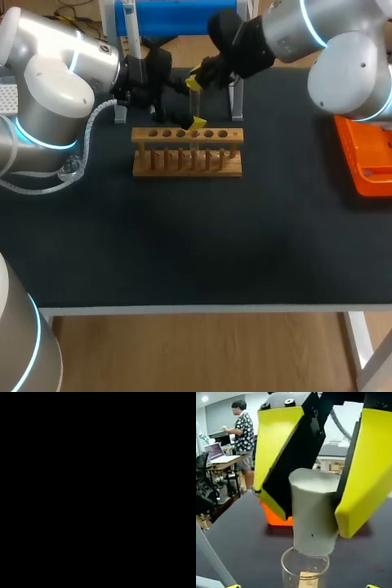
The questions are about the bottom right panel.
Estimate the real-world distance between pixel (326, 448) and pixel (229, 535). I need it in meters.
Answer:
2.103
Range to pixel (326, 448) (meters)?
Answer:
2.314
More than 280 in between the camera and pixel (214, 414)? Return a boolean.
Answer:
false
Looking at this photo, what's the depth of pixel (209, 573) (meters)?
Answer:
0.306
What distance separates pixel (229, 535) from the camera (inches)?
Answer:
17.3
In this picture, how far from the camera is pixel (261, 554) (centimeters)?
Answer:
36.4
